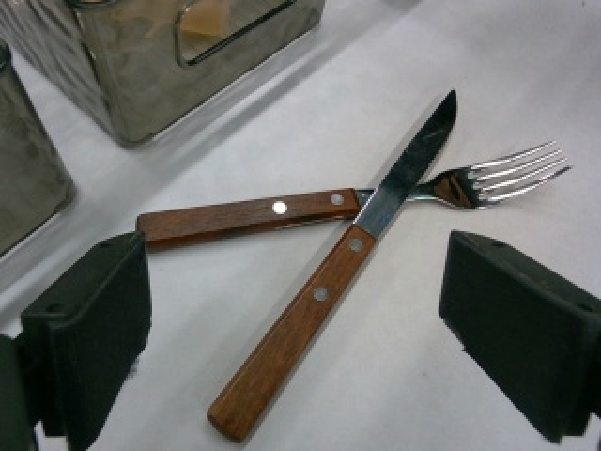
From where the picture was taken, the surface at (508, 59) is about 10.5 inches away.
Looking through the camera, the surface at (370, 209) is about 7.5 inches away.
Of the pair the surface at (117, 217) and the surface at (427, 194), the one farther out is the surface at (427, 194).
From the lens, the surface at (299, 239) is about 7.3 inches away.
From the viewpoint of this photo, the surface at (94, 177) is 7.1 inches away.
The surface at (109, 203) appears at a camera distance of 7.0 inches.
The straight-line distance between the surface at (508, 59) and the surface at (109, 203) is 9.9 inches.
